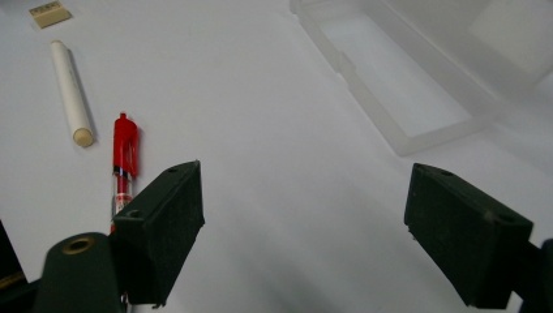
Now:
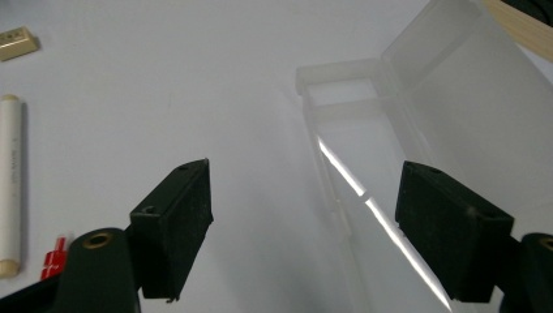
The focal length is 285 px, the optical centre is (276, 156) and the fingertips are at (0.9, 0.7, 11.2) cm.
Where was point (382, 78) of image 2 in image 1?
out of view
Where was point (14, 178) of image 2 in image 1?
[75, 85]
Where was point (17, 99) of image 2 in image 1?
[62, 43]
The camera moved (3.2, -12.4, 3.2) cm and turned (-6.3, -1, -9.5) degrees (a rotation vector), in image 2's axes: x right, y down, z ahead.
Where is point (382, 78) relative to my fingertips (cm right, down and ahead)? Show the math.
Same point in image 1: out of view, so can't triangulate
Depth by eye ≈ 25.2 cm
Right of the camera = (x - centre x) · depth / focal length = (382 - 276) · 25.2 / 285 = 9.4 cm
Down from the camera = (y - centre y) · depth / focal length = (78 - 156) · 25.2 / 285 = -6.9 cm
From the fingertips = (right, down, depth) - fingertips = (9.4, -6.9, 25.2) - (0.9, 0.7, 11.2) = (8.5, -7.6, 14.0) cm
Would closing now pinch that exact spot? no
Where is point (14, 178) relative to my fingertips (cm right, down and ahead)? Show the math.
Same point in image 1: (75, 85)
Lens distortion: small
With the camera's turn undone = (75, 85) rotated by (6.3, 1, 9.5) degrees = (92, 19)
Shift in y = 19 - 178 = -159 px
Pixels from centre = 19 - 156 = -137 px
Depth = (focal length · move down - pixels from centre · move ahead) / shift = (285 · (-12.4) - (-137) · 3.2) / (-159) = (-3534 - (-438.4)) / (-159) = -3095.6 / (-159) = 19.5 cm
Right of the camera ≈ -18.1 cm
Down from the camera ≈ 1.5 cm
From the fingertips = (right, down, depth) - fingertips = (-18.1, 1.5, 19.5) - (0.9, 0.7, 11.2) = (-19.0, 0.8, 8.3) cm
Would closing now pinch that exact spot? no
